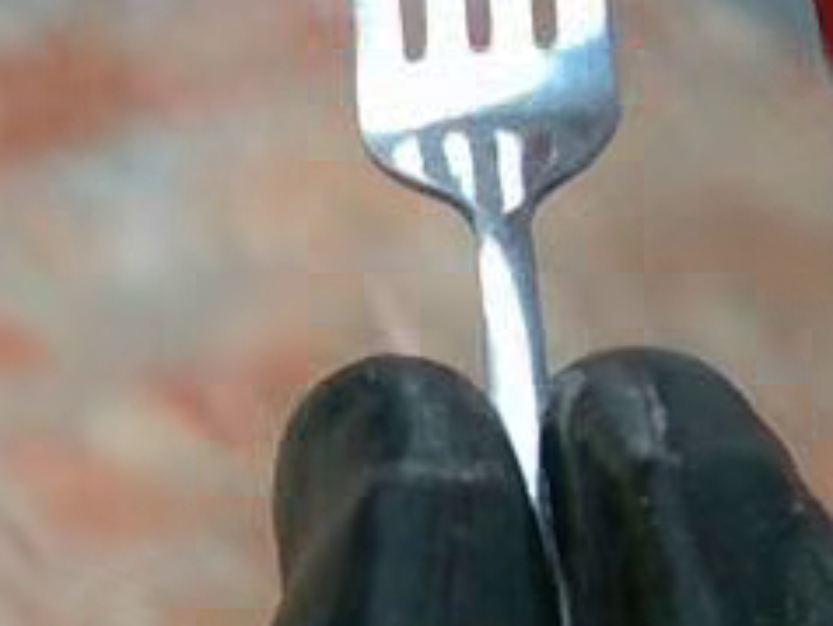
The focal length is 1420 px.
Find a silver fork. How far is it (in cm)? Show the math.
Location: (491, 124)
Endpoints: (357, 113), (615, 86)
Size in pixels = √((615 − 357)² + (113 − 86)²) = 259 px
True size ≈ 2.2 cm
Distance = focal length × true size / size in pixels = 1420 × 2.2 / 259 = 12.1 cm
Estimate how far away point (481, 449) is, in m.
0.084
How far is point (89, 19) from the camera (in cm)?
44.3
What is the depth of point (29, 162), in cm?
37.1
